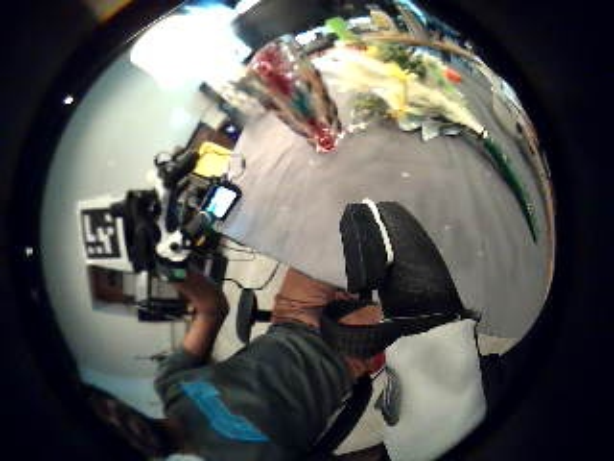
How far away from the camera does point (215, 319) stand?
39.9 centimetres
